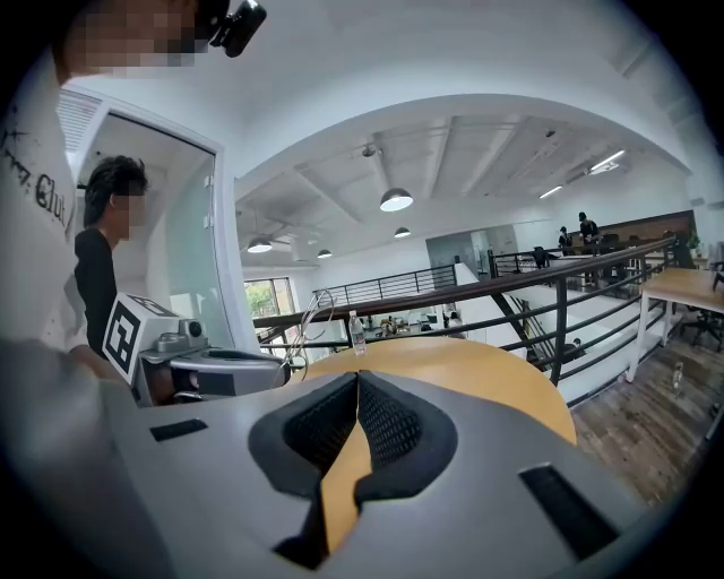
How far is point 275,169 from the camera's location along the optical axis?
1.12m

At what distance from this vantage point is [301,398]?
68mm

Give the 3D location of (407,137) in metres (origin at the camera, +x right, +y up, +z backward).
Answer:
(0.886, 2.873, -2.657)

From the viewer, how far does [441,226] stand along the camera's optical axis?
5551 mm

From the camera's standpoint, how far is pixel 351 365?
0.74 meters

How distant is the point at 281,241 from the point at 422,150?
3894 mm

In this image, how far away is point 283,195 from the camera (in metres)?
3.52

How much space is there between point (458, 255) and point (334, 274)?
474.7 cm

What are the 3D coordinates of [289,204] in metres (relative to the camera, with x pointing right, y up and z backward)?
(-1.874, 2.074, -3.952)

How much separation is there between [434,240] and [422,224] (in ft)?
2.38

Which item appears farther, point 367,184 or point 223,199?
point 367,184

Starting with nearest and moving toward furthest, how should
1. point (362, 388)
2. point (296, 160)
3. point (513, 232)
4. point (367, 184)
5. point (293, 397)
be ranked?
point (293, 397)
point (362, 388)
point (296, 160)
point (367, 184)
point (513, 232)

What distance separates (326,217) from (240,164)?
14.207 ft

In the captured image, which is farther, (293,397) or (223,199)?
(223,199)

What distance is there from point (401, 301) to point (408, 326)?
601.0 centimetres

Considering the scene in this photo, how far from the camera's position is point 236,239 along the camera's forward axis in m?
1.05

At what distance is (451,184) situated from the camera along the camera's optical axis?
467.0 cm

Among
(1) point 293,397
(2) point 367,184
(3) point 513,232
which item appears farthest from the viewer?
(3) point 513,232

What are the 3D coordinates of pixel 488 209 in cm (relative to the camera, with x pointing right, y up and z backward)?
(451.9, 270.3, -503.7)

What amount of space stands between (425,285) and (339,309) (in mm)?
5446

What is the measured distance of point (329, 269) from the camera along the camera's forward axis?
6736mm

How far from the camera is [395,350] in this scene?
0.81 metres

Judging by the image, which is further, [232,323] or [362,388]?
[232,323]
